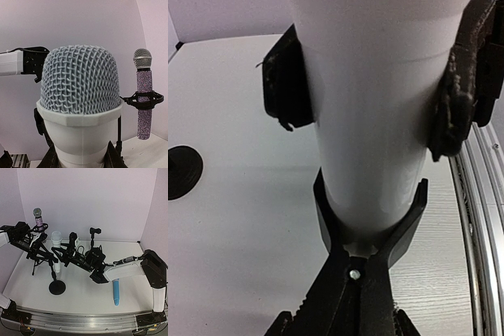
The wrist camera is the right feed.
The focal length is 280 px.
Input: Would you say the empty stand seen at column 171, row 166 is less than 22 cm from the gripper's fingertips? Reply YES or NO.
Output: NO
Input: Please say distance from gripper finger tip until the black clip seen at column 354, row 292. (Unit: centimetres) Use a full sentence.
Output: The black clip seen at column 354, row 292 is located 1.9 cm from the end effector's fingertips.
